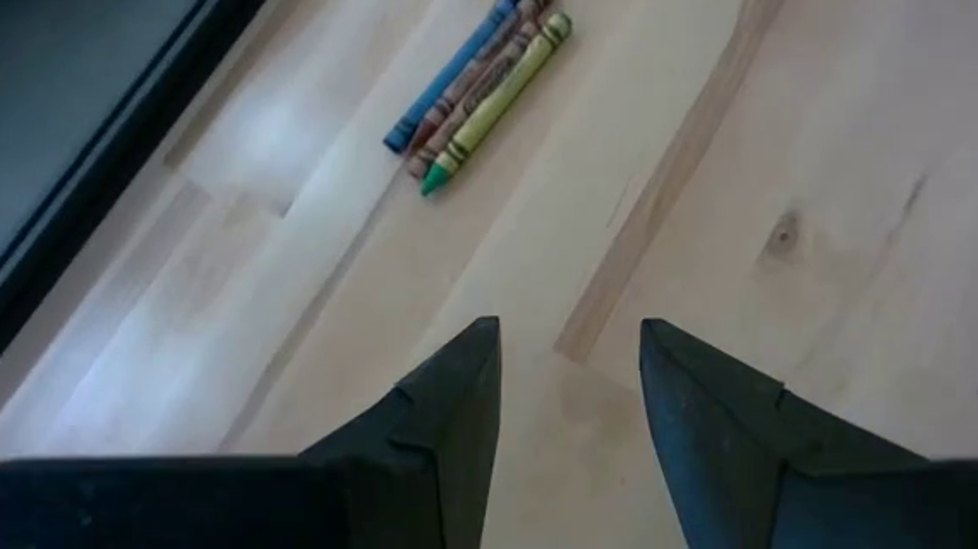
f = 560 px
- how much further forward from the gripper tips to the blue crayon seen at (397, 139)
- 13.1 cm
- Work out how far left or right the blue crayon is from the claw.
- left: 6.1 cm
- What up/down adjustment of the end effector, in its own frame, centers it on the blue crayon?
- up: 1.9 cm
